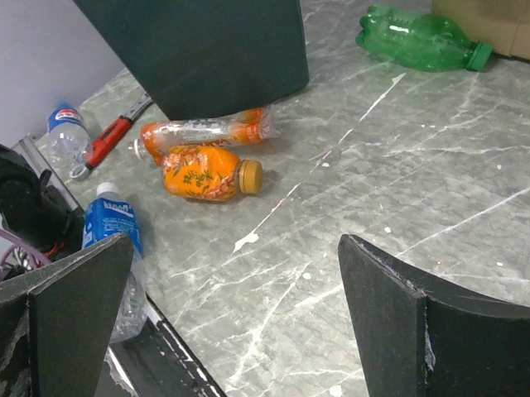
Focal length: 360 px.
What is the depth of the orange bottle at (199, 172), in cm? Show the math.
Actual size ≈ 11.9 cm
Edge pixels: (163, 171), (262, 176)
Size in pixels = √((262 − 163)² + (176 − 171)²) = 99 px
Depth = focal length × actual size ÷ size in pixels = 360 × 11.9 ÷ 99 = 43.3 cm
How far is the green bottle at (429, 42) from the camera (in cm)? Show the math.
Actual size ≈ 15.3 cm
Edge pixels: (363, 29), (489, 54)
Size in pixels = √((489 − 363)² + (54 − 29)²) = 128 px
Depth = focal length × actual size ÷ size in pixels = 360 × 15.3 ÷ 128 = 43.0 cm
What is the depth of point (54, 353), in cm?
9.2
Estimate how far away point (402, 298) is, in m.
0.088
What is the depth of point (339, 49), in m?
0.548
